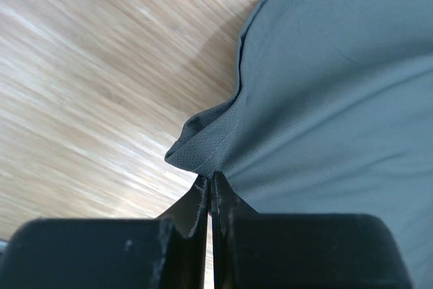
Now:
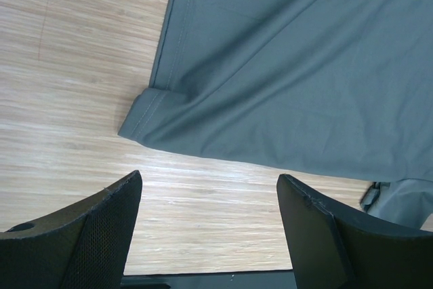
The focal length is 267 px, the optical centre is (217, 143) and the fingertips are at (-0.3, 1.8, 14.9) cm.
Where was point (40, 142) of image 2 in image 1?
[70, 70]
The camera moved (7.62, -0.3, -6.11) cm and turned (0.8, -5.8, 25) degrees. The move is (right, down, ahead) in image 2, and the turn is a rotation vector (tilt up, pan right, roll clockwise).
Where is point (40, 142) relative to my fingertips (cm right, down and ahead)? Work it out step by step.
In image 1: (70, 70)
Lens distortion: small
Corrected for the turn = (70, 70) rotated by (-0.8, 5.8, -25) degrees = (88, 137)
Disparity in x = 88 - 40 = 48 px
Pixels from centre = 88 - 217 = -129 px
Depth = (focal length · move right - pixels from centre · move ahead) / disparity = (267 · 7.62 - (-129) · (-6.11)) / 48 = (2034.54 - 788.19) / 48 = 1246.35 / 48 = 26.0 cm
Right of the camera ≈ -17.4 cm
Down from the camera ≈ -0.2 cm
Offset = (right, down, depth) - fingertips = (-17.4, -0.2, 26.0) - (-0.3, 1.8, 14.9) = (-17.1, -2.0, 11.1) cm
Between the fingers? no
